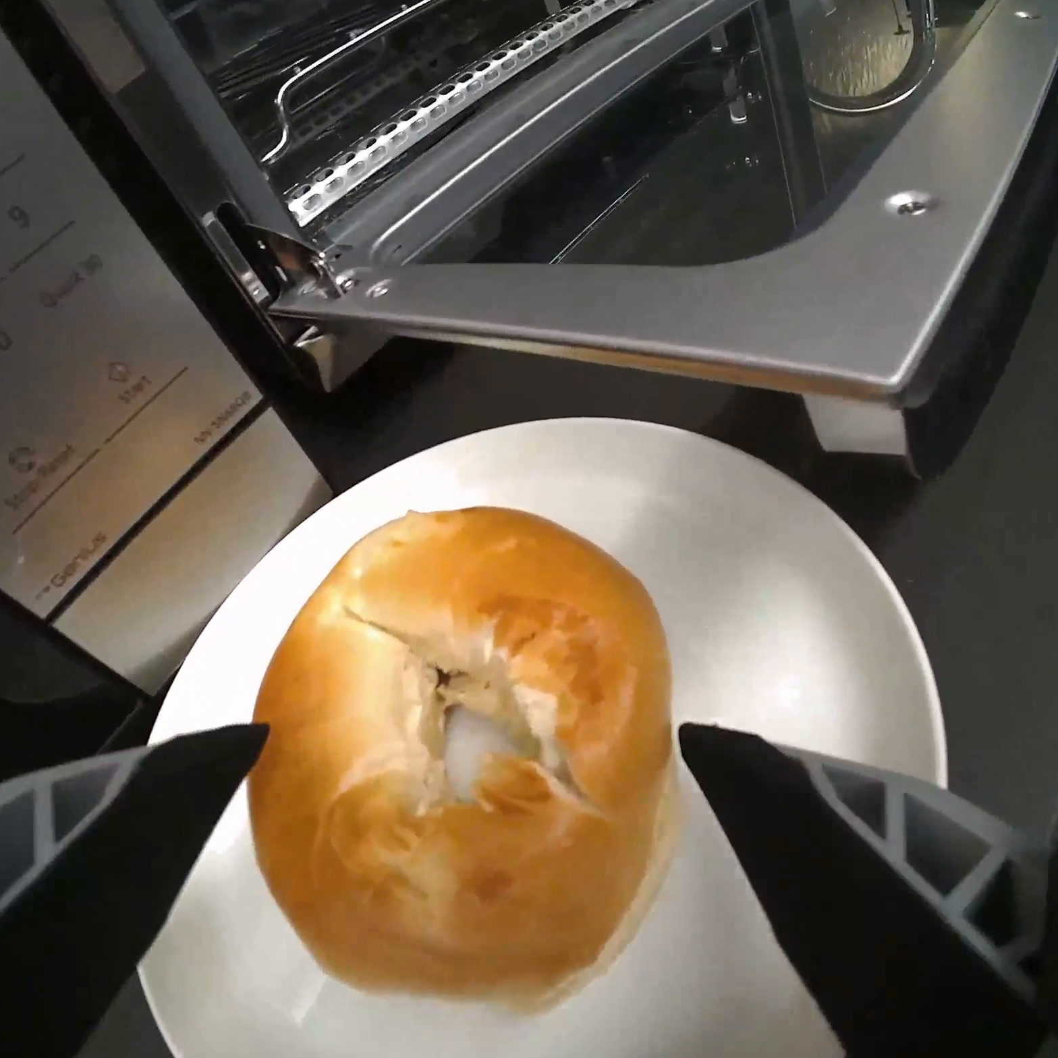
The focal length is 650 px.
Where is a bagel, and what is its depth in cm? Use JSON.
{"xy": [508, 888], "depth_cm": 10.0}
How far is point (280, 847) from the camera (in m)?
0.119
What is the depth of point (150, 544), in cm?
17.3
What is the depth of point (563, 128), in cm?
24.0
